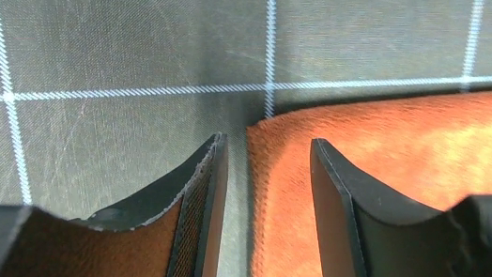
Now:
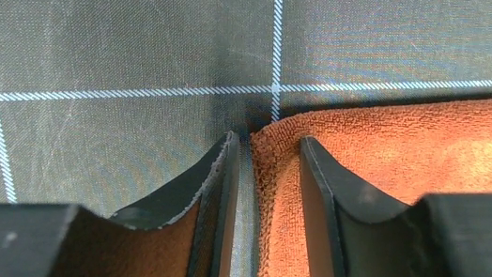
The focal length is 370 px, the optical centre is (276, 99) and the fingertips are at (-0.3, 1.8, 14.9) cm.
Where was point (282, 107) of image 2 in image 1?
[275, 103]
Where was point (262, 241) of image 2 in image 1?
[256, 226]
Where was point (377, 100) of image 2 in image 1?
[359, 95]
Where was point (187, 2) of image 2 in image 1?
[190, 9]
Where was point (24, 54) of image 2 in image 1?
[41, 57]
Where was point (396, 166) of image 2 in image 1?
[379, 156]
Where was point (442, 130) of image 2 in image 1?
[419, 122]
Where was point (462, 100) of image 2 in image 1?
[434, 95]
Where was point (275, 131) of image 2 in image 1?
[269, 126]
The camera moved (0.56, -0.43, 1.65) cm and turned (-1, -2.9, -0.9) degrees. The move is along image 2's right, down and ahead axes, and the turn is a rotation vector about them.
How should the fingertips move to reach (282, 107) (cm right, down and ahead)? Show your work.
Match in image 1: (275, 103)
Lens distortion: small
With the camera's turn undone = (275, 103) rotated by (1, 2.9, 0.9) degrees = (294, 97)
Parallax in x = 294 - 282 = 12 px
Pixels from centre = 294 - 276 = 18 px
Depth = (focal length · move right - pixels from centre · move ahead) / parallax = (370 · 0.56 - 18 · 1.65) / 12 = (207.2 - 29.7) / 12 = 177.5 / 12 = 14.8 cm
Right of the camera = (x - centre x) · depth / focal length = (282 - 276) · 14.8 / 370 = 0.2 cm
Down from the camera = (y - centre y) · depth / focal length = (107 - 99) · 14.8 / 370 = 0.3 cm
Offset = (right, down, depth) - fingertips = (0.2, 0.3, 14.8) - (-0.3, 1.8, 14.9) = (0.5, -1.5, -0.1) cm
Would the fingertips close on that exact spot? maybe
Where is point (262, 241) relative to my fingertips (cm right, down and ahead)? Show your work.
Match in image 1: (256, 226)
Lens distortion: small
With the camera's turn undone = (256, 226) rotated by (1, 2.9, 0.9) degrees = (273, 218)
Parallax in y = 218 - 241 = -23 px
Pixels from centre = 218 - 99 = 119 px
Depth = (focal length · move down - pixels from centre · move ahead) / parallax = (370 · (-0.43) - 119 · 1.65) / (-23) = (-159.1 - 196.35) / (-23) = -355.45 / (-23) = 15.5 cm
Right of the camera = (x - centre x) · depth / focal length = (262 - 276) · 15.5 / 370 = -0.6 cm
Down from the camera = (y - centre y) · depth / focal length = (241 - 99) · 15.5 / 370 = 5.9 cm
Offset = (right, down, depth) - fingertips = (-0.6, 5.9, 15.5) - (-0.3, 1.8, 14.9) = (-0.3, 4.1, 0.6) cm
Would the fingertips close on that exact spot? no
